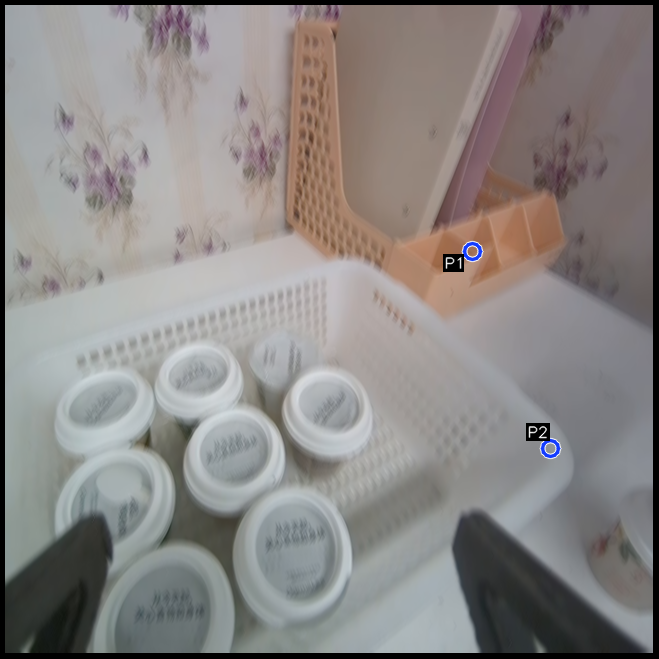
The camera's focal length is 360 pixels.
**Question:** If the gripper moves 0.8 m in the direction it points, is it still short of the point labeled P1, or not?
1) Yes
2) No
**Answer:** 2

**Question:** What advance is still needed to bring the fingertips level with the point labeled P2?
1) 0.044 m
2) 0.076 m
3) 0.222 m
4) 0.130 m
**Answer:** 4

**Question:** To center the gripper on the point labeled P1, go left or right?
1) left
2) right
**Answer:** 2

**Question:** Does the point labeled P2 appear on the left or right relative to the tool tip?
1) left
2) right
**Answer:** 2

